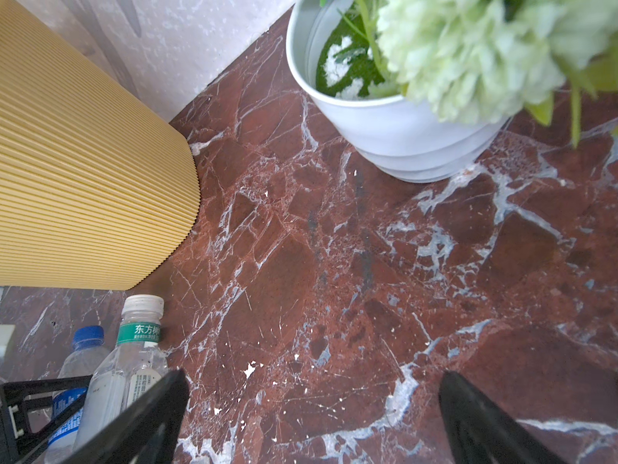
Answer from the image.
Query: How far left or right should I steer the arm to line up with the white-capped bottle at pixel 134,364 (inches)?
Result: Something like 6.7 inches to the left.
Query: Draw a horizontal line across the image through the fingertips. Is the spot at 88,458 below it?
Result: Yes.
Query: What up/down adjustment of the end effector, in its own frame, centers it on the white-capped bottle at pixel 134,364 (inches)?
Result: You'd move 5.4 inches down.
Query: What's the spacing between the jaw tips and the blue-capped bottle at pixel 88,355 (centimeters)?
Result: About 36.6 centimeters.
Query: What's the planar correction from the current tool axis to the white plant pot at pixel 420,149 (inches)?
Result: To line the gripper up with the white plant pot at pixel 420,149 in its own frame, it should move 2.4 inches to the right and 2.5 inches up.
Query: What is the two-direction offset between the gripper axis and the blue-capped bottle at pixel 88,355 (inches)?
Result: The gripper should go 10.6 inches to the left and 7.2 inches down.
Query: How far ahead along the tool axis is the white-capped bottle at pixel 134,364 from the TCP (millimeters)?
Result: Close to 117 millimeters.
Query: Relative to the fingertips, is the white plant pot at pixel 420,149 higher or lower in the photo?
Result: The white plant pot at pixel 420,149 is higher in the photo.
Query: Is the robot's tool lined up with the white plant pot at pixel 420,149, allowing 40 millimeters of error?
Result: No.
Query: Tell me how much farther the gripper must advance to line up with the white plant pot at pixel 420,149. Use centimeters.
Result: Around 8.2 centimeters forward.
